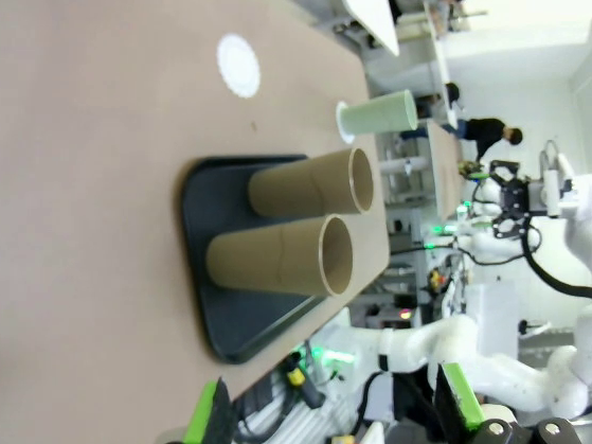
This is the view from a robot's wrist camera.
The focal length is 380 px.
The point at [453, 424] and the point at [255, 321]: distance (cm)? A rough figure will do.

~44 cm.

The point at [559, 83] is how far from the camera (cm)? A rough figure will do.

~377 cm.

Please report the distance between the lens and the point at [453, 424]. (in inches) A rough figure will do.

~4 in.

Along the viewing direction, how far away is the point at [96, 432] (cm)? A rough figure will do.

~29 cm.

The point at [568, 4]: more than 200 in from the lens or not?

No.

